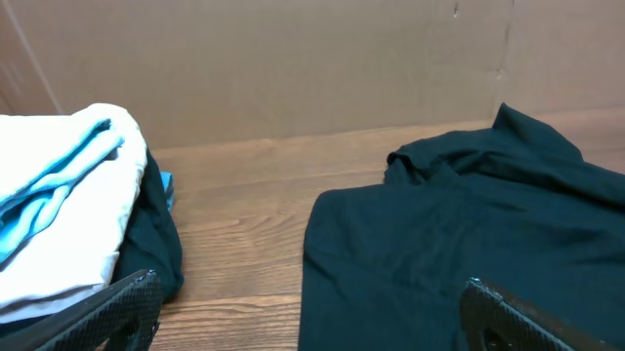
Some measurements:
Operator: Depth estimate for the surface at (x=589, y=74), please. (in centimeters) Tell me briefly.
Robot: Along the camera's viewing axis, the surface at (x=589, y=74) is 59.6cm out.
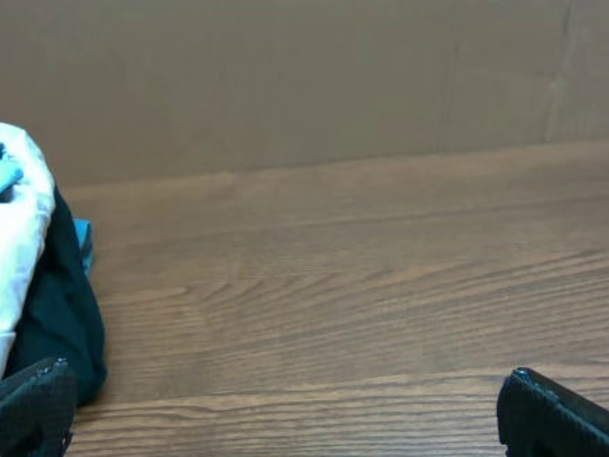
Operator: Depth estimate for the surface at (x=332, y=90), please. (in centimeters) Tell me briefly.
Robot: Along the camera's viewing axis, the surface at (x=332, y=90) is 57.6cm out.
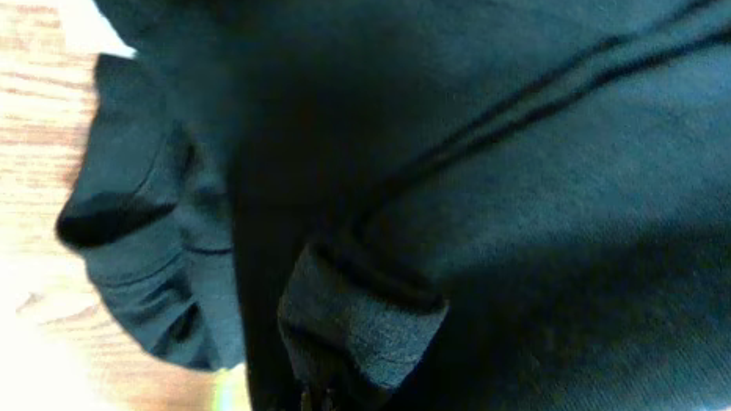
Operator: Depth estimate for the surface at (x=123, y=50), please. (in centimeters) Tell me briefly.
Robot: Along the camera's viewing axis, the surface at (x=123, y=50) is 12.3cm out.
